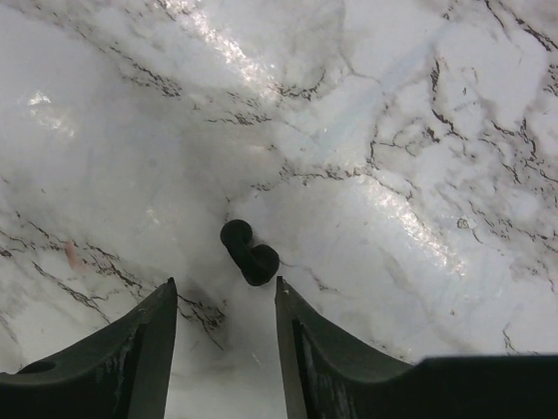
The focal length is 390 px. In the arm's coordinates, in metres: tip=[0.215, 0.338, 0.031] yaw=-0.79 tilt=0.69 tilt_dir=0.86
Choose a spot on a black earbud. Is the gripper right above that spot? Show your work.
Black earbud: at (260, 262)
Spot straight below the gripper: (229, 281)
Offset right in the picture ≈ 0.013 m
Offset up in the picture ≈ 0.009 m
Picture right, in the arm's axes = (cos(yaw), sin(yaw)) = (cos(-0.79), sin(-0.79)) = (0.704, -0.710)
Picture up, in the arm's axes = (-sin(yaw), cos(yaw)) = (0.710, 0.704)
Move = offset right * picture right + offset up * picture up = 0.013 * (0.704, -0.710) + 0.009 * (0.710, 0.704) = (0.016, -0.003) m
Goal = tip + move = (0.215, 0.338) + (0.016, -0.003) = (0.231, 0.335) m
Length of the move = sqrt(0.016^2 + (-0.003)^2) = 0.016 m
Lined up (within 0.02 m)? 0.016 < 0.02, so yes
